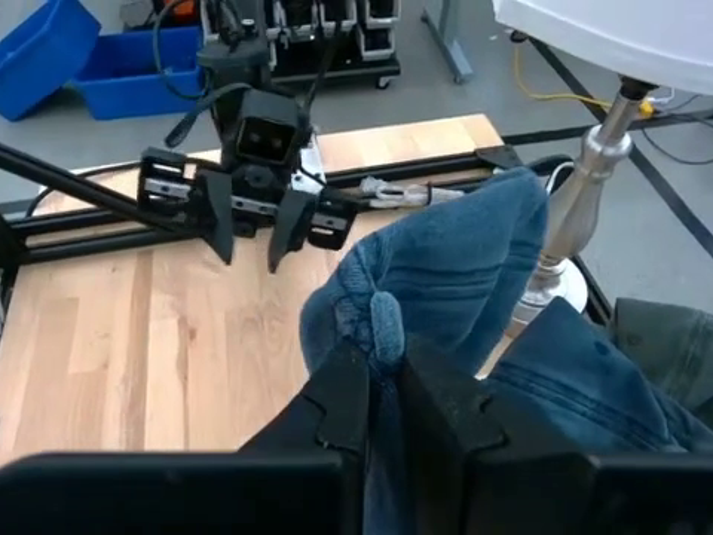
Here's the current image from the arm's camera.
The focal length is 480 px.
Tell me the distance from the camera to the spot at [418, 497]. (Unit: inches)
approx. 3.2 inches

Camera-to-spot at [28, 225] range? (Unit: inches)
approx. 25.1 inches

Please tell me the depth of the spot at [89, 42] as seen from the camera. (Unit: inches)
approx. 80.9 inches

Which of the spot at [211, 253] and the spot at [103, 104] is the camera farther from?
the spot at [103, 104]

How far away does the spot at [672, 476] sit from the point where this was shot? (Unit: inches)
approx. 1.4 inches

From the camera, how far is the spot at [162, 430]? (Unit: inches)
approx. 19.9 inches

